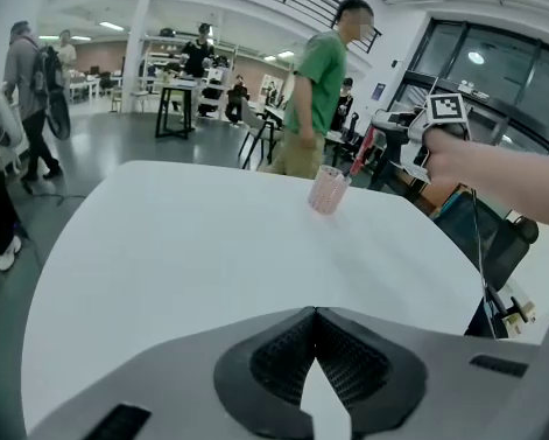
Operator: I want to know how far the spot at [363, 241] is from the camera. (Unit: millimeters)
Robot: 395 millimeters
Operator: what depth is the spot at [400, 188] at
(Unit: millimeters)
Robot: 3200 millimeters
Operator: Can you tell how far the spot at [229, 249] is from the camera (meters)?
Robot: 0.291 meters
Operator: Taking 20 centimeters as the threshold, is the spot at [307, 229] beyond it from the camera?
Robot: Yes
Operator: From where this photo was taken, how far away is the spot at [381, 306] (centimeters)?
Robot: 25.6 centimeters
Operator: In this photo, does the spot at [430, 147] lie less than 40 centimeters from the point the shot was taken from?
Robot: Yes
